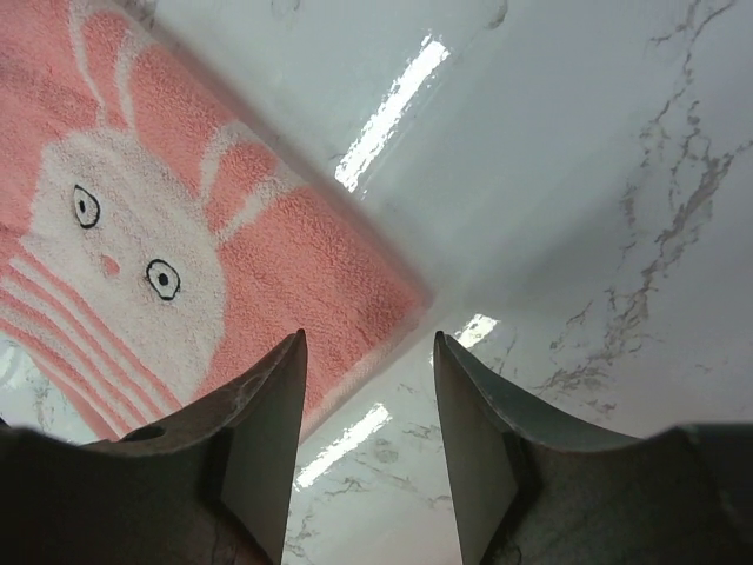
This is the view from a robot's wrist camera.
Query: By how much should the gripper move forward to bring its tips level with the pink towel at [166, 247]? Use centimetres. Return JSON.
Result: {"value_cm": 7}
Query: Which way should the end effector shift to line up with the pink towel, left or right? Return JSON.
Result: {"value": "left"}
